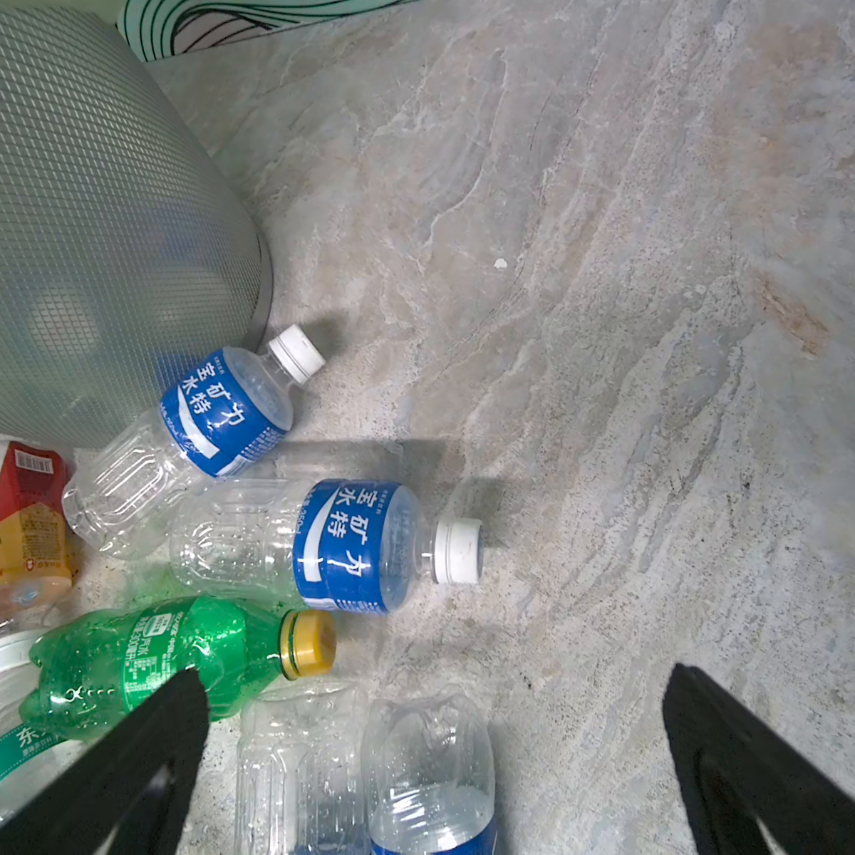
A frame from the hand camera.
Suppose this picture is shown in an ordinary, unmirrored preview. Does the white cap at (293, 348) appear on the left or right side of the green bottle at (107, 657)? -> right
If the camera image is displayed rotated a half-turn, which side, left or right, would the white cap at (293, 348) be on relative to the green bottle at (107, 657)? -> left
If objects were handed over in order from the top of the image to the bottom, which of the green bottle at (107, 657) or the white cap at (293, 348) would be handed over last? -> the green bottle
